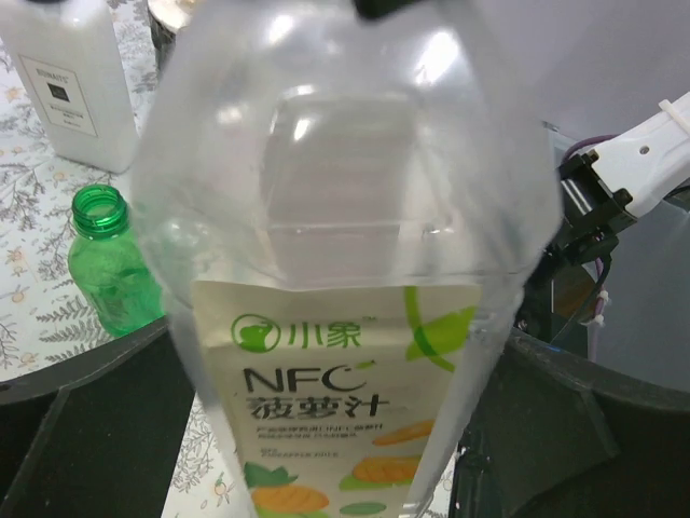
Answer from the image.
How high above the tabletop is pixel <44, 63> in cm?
12.0 centimetres.

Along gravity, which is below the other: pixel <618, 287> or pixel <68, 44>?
Pixel <618, 287>.

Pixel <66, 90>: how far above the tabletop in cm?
9.7 centimetres.

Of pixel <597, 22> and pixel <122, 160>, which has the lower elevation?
Pixel <122, 160>.

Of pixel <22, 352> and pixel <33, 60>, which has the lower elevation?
Pixel <22, 352>.

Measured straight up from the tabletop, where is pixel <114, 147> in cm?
3.8 centimetres.

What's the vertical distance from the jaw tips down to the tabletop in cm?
23.3 centimetres.

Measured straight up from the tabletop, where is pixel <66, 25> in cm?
15.8 centimetres.

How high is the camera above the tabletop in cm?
36.6 centimetres.

